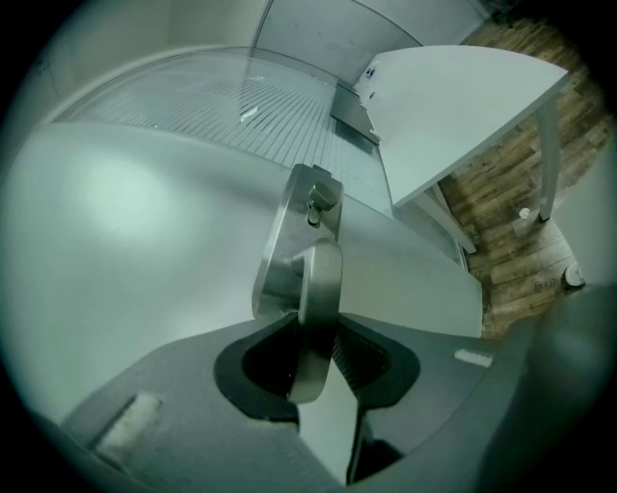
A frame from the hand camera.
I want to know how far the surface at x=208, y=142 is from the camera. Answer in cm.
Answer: 22cm
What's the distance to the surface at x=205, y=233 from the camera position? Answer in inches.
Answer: 7in
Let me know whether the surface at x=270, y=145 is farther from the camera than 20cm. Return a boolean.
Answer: True
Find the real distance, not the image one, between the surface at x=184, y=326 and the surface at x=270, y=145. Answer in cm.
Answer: 37cm
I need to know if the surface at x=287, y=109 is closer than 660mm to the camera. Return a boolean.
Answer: True
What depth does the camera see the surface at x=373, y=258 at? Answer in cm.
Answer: 31cm
